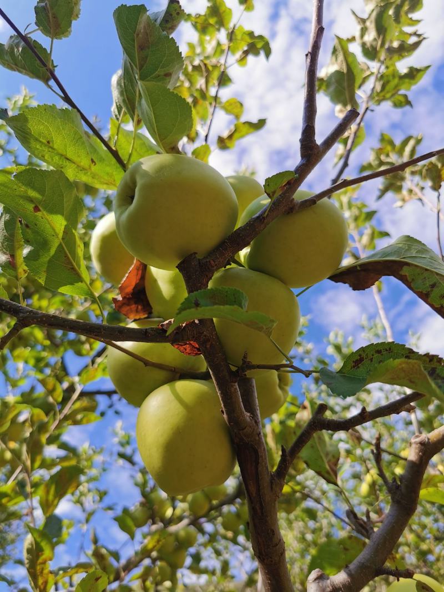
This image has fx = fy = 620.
the apple cluster depth from viewpoint:
43.4 cm
camera-to-thick tree branch at [335, 426] distance:
41.9 cm
the green apple at [173, 210] z distance from camera:
39.7 cm
distance from camera to the spot at pixel [168, 203]:
39.8 cm
camera-to-green leaf at [221, 309] distance:
31.6 cm
